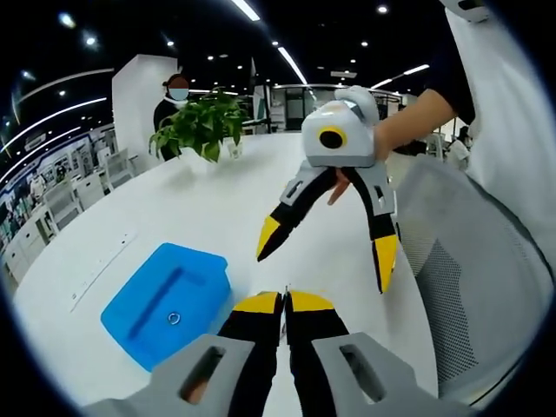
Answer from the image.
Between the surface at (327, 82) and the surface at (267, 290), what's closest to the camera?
The surface at (267, 290)
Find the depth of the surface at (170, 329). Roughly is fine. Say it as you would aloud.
Six inches
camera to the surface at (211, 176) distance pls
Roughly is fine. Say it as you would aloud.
Twenty-six inches
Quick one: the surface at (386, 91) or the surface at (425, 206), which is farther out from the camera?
The surface at (386, 91)
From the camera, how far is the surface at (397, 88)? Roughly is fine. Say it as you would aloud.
One hundred seventy inches
